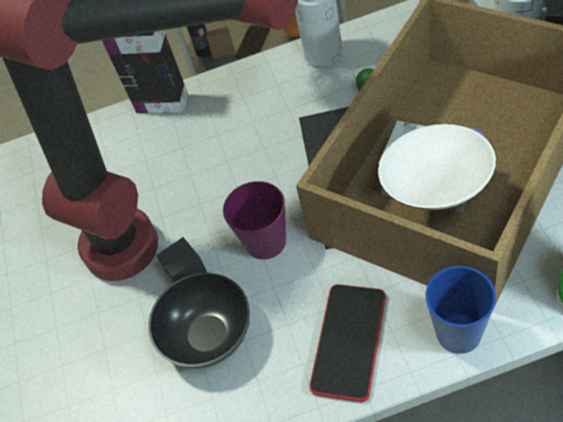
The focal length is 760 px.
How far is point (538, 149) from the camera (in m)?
1.05
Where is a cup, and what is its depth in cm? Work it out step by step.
Location: (460, 306)
Edges: (452, 266), (475, 347)
Size in pixels = √((475 - 452)² + (347 - 266)²) = 84 px
Actual size ≈ 10.3 cm
Distance = focal length × actual size / size in pixels = 760 × 10.3 / 84 = 93.2 cm
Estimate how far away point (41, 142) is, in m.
0.88
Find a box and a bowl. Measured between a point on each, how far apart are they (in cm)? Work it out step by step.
Box: pixel (148, 72), depth ≈ 115.2 cm
Bowl: pixel (199, 320), depth ≈ 98.9 cm
Difference in the image plane ≈ 36.5 cm
Depth difference = 115.2 - 98.9 = 16.3 cm
Straight-line distance = √(difference in the image plane² + depth difference²) = √(36.5² + 16.3²) = 40.0 cm
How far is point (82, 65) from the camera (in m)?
2.64
